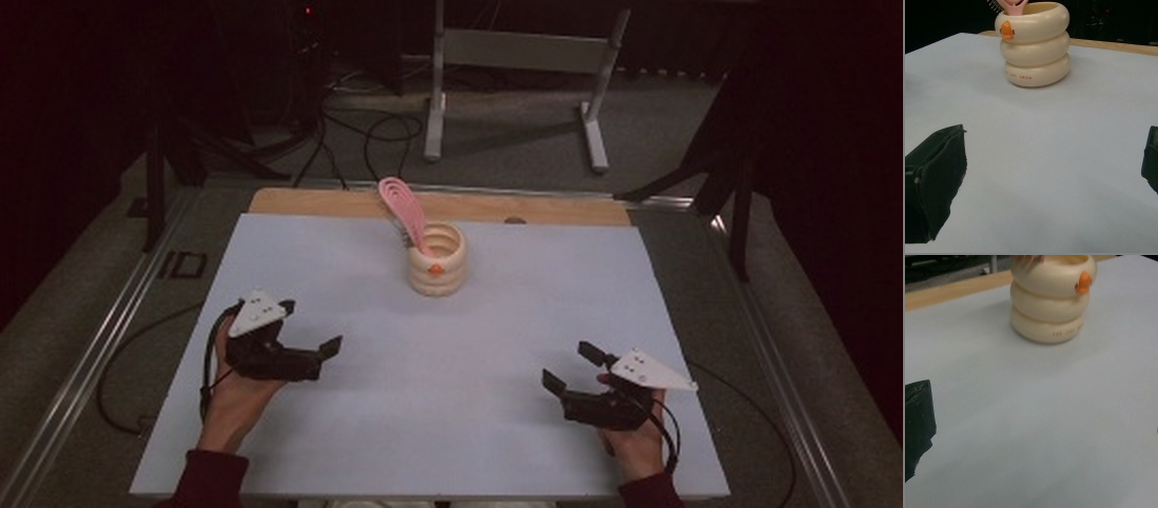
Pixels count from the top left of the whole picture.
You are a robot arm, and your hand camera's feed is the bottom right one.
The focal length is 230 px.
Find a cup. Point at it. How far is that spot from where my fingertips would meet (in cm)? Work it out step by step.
Where the fingertips would meet: at (1044, 396), depth: about 11.4 cm
Cup: at (1051, 299), depth: about 25.9 cm
Forward = object depth - fingertip depth = 25.9 - 11.4 = 14.5 cm
Right of the fingertips: about 2.0 cm
Down from the fingertips: about -10.0 cm
Distance = sqrt(forward^2 + right^2 + down^2) = sqrt(14.5^2 + 2.0^2 + (-10.0)^2) = 17.7 cm
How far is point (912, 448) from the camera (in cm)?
7.1
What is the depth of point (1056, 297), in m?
0.255
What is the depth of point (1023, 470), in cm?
19.1
